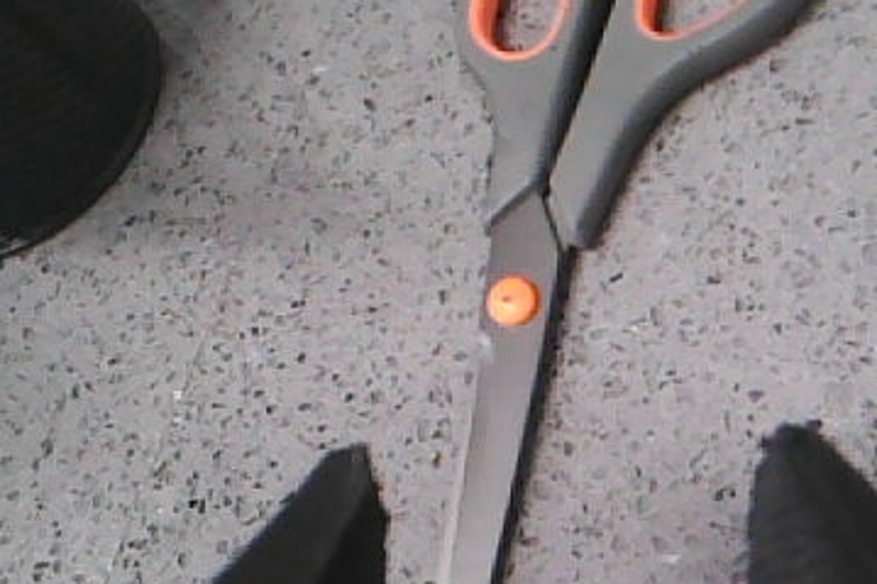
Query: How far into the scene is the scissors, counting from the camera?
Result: 25.3 cm.
